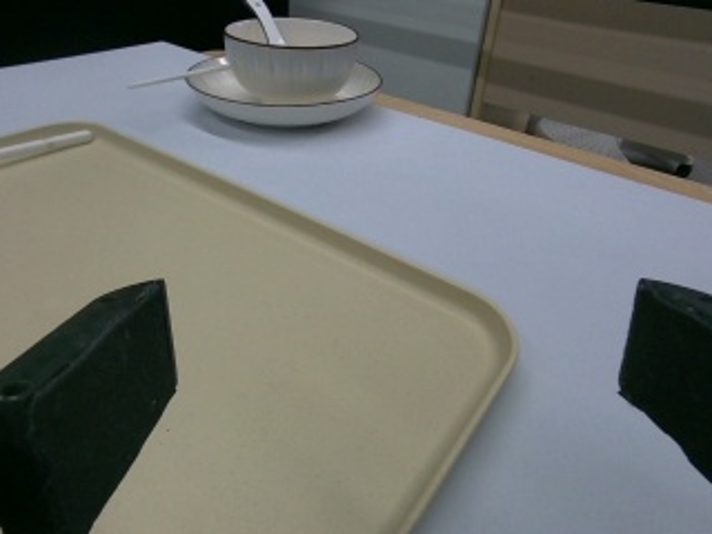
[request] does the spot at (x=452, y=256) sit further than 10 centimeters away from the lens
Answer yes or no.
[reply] yes
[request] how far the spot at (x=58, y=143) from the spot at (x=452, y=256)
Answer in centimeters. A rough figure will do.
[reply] 30 centimeters
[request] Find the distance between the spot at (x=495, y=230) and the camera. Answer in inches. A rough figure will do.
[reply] 12 inches
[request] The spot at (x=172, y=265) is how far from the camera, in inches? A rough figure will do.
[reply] 10 inches
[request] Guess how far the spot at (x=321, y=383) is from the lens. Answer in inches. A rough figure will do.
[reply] 8 inches
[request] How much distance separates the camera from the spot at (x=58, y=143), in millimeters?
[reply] 352 millimeters
